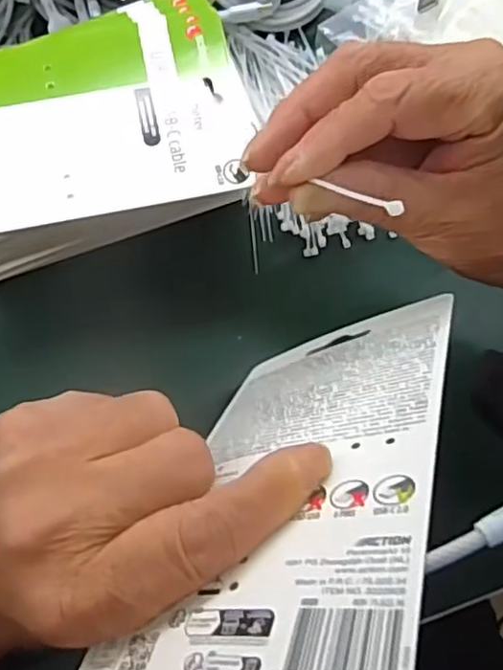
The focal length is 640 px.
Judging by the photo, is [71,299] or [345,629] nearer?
[345,629]

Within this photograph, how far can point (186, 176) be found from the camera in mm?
327

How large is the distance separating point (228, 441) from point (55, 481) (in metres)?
0.081

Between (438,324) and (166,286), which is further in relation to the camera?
(166,286)

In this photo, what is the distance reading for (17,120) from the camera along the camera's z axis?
32.2 centimetres

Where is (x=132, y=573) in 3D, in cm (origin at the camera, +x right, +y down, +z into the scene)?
(-3.3, 6.6, 17.1)

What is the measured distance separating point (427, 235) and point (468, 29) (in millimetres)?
223

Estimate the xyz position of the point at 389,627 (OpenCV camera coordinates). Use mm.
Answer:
(30, 65, 144)

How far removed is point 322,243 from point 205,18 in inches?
5.68

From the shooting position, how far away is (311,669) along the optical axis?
5.60 inches

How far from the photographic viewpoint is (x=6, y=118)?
0.322 meters

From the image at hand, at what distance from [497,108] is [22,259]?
248 millimetres

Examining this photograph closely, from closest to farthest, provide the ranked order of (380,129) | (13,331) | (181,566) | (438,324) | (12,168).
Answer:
(181,566) < (380,129) < (438,324) < (12,168) < (13,331)

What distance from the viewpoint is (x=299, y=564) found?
0.561 feet

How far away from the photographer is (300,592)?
0.162 m

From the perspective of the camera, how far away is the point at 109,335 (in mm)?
386

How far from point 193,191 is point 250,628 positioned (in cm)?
22.5

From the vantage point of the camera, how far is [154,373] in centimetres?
38.9

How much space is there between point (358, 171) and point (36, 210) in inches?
6.44

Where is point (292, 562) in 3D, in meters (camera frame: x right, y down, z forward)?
(0.010, 0.061, 0.172)

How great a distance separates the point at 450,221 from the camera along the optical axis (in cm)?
24.7

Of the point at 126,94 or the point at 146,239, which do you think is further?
the point at 146,239

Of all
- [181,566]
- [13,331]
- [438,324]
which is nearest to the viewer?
[181,566]
